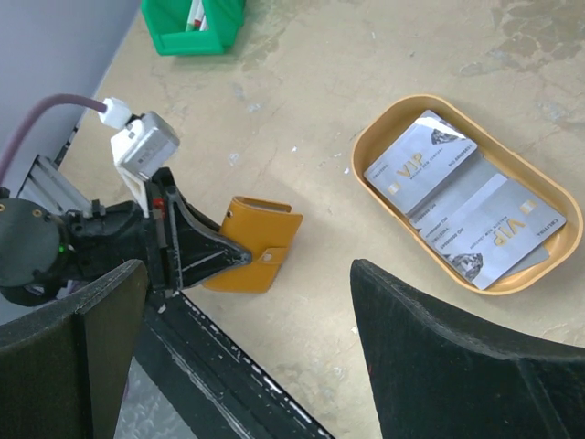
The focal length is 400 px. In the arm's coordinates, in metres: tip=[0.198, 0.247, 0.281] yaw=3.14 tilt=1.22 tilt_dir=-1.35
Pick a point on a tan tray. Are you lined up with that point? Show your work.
Tan tray: at (379, 134)
Where the gripper would land if it went straight down: (397, 305)
Gap right in the image ≈ 0.005 m, after correcting for the viewing angle (in raw pixels, the point is left of the landing spot)
Gap up in the image ≈ 0.161 m
Image right, in the arm's axes = (cos(yaw), sin(yaw)) = (cos(3.14), sin(3.14)) = (-1.000, 0.002)
Image up, in the arm's axes = (-sin(yaw), cos(yaw)) = (-0.002, -1.000)
Move = gap right × image right + gap up × image up = 0.005 × (-1.000, 0.002) + 0.161 × (-0.002, -1.000) = (-0.005, -0.161) m
Target = tip + move = (0.198, 0.247) + (-0.005, -0.161) = (0.193, 0.086) m
Length of the move = √((-0.005)² + (-0.161)²) = 0.161 m
Lined up (within 0.02 m)? 0.161 ≥ 0.02, so no
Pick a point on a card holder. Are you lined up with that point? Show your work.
Card holder: at (261, 223)
Where the gripper would land if it went straight down: (397, 305)
Gap right in the image ≈ -0.107 m
Gap up in the image ≈ 0.080 m
Image right, in the arm's axes = (cos(yaw), sin(yaw)) = (cos(3.14), sin(3.14)) = (-1.000, 0.002)
Image up, in the arm's axes = (-sin(yaw), cos(yaw)) = (-0.002, -1.000)
Move = gap right × image right + gap up × image up = -0.107 × (-1.000, 0.002) + 0.080 × (-0.002, -1.000) = (0.107, -0.080) m
Target = tip + move = (0.198, 0.247) + (0.107, -0.080) = (0.305, 0.167) m
Length of the move = √(0.107² + (-0.080)²) = 0.134 m
Lined up (within 0.02 m)? 0.134 ≥ 0.02, so no
